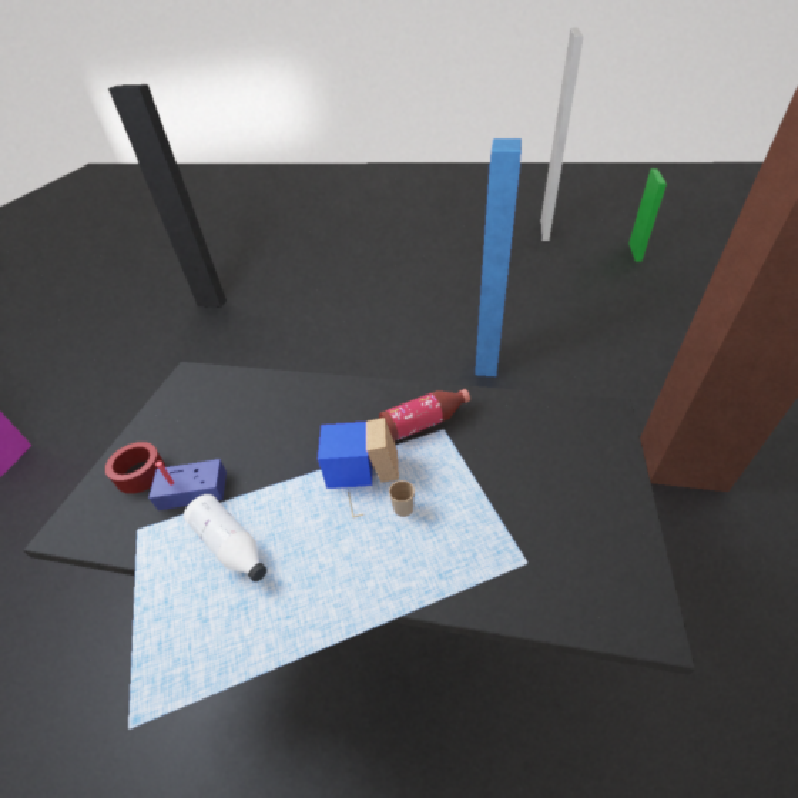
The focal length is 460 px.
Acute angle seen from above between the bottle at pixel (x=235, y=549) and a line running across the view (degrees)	43
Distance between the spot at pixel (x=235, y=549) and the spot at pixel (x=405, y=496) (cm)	32
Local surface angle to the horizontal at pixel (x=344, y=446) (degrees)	0
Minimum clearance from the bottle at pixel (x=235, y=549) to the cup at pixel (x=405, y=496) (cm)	25
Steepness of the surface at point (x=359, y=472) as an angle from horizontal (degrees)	90
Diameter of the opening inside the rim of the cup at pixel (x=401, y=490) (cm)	4
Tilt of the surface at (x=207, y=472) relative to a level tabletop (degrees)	0
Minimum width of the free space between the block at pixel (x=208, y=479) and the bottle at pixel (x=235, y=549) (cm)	2
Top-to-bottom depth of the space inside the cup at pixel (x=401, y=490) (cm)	5
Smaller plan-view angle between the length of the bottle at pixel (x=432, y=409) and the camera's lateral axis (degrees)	26
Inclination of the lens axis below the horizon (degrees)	43
